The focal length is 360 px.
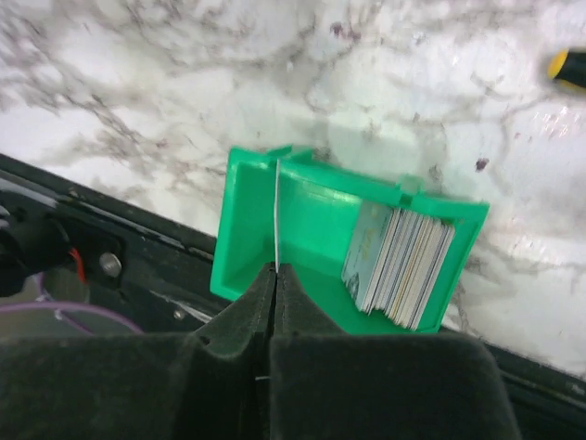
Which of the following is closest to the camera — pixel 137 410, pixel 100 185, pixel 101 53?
pixel 137 410

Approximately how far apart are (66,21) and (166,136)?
157mm

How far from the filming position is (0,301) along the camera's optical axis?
1.734ft

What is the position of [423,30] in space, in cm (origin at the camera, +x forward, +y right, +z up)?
(26.4, 9.5, 13.8)

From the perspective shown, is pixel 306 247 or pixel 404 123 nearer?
pixel 404 123

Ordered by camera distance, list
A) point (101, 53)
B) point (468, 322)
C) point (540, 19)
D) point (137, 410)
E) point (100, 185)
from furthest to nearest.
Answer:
point (100, 185), point (101, 53), point (468, 322), point (540, 19), point (137, 410)

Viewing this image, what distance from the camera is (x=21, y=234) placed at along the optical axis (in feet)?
1.281

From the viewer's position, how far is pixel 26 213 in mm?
452

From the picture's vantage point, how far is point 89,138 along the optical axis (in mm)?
398

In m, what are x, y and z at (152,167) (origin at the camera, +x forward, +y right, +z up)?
(0.379, -0.146, 0.055)

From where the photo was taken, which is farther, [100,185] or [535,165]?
[100,185]

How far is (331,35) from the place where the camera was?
11.26 inches

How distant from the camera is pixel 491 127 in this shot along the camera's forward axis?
0.265 m

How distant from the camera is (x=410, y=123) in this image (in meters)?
0.283

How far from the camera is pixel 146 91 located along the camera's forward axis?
357 millimetres

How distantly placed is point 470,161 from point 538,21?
0.098 meters

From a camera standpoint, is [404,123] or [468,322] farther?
[468,322]

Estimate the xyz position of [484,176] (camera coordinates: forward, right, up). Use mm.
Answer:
(275, 146, 33)

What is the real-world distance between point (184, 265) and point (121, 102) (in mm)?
180

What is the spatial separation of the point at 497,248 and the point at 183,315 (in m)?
0.327

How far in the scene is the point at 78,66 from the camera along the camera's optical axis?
1.237ft

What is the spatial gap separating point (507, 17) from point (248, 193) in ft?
0.716

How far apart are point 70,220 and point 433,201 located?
409 mm
